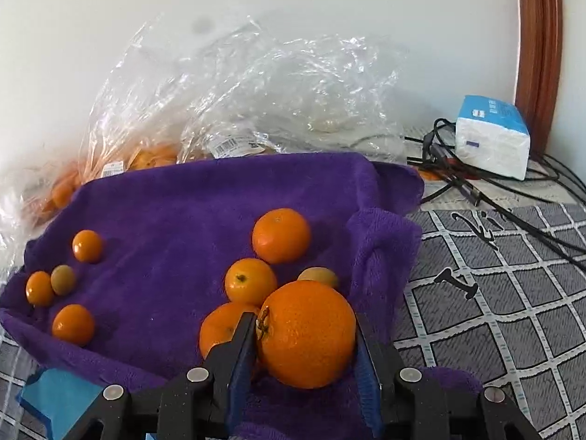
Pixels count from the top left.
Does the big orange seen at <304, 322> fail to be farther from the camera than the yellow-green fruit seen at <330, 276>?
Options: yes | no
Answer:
yes
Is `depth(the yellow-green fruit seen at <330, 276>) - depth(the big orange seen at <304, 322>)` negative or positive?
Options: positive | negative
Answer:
positive
